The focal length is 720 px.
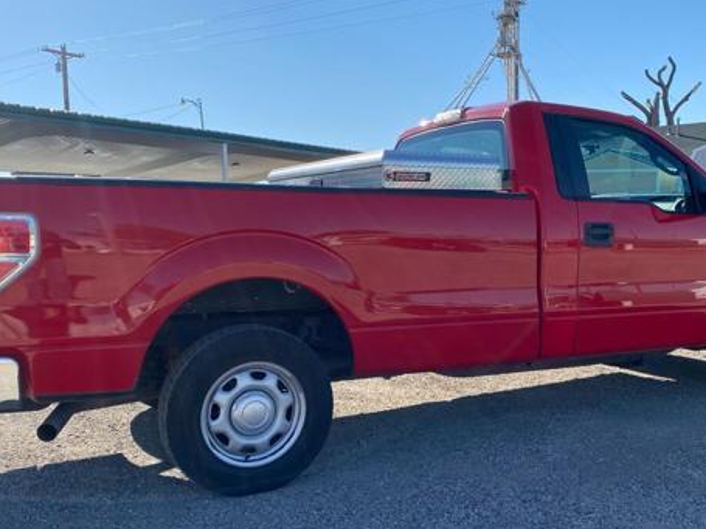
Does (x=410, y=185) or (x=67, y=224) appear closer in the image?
(x=67, y=224)

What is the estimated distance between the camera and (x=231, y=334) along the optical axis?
3.59 metres

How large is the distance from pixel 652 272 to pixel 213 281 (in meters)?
2.90

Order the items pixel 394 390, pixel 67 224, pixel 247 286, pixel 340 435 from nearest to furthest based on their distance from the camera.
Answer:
pixel 67 224, pixel 247 286, pixel 340 435, pixel 394 390

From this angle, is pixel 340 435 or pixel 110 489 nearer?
pixel 110 489

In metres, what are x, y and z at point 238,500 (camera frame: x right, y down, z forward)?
(-0.57, 1.18, 3.57)

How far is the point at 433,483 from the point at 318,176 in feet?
7.06

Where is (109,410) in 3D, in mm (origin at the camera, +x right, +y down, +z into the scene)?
(-1816, 1093, 5428)

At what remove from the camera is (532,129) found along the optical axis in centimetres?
452

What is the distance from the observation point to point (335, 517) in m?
3.33

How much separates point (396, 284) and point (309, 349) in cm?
59

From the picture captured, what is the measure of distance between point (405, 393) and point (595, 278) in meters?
1.96

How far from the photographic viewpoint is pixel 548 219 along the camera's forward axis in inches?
169

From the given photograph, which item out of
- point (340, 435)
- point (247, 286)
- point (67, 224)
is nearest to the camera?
point (67, 224)

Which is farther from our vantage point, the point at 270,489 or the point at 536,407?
the point at 536,407

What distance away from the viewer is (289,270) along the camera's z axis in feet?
11.8

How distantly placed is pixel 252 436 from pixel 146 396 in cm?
59

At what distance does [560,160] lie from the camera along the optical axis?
14.7 ft

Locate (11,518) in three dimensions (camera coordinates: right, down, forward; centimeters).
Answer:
(-161, 120, 343)

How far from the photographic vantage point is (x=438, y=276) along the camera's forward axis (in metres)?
4.00

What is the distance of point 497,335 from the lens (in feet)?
13.8

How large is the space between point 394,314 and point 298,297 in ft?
1.75

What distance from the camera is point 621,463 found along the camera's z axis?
3.93m
